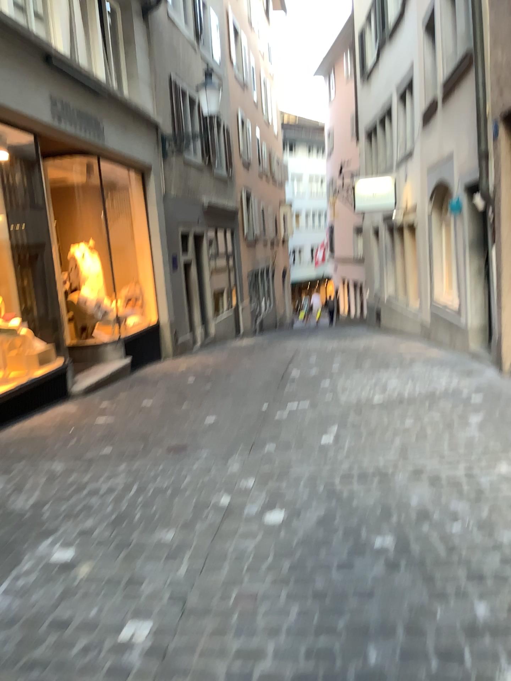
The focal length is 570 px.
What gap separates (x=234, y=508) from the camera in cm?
334

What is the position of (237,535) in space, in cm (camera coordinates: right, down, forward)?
(-9, 106, 299)

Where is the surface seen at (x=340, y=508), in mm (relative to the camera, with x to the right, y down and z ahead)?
(491, 995, 3223)

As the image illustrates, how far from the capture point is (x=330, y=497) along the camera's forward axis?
3393mm

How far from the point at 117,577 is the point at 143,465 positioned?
1.53 meters

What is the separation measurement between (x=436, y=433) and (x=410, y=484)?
3.64 ft

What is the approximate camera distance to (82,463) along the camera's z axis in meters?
4.19

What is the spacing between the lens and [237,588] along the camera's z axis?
2.47 metres

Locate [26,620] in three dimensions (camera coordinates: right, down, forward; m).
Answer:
(-0.91, 1.15, 2.28)

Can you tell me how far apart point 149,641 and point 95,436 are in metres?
2.85

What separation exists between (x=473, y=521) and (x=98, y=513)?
2082 mm

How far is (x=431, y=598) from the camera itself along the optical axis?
2.27 m

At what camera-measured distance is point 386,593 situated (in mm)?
2338

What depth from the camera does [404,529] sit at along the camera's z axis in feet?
9.48

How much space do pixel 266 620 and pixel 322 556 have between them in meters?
0.55

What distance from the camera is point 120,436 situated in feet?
15.7

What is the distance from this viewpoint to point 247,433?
4.81 metres
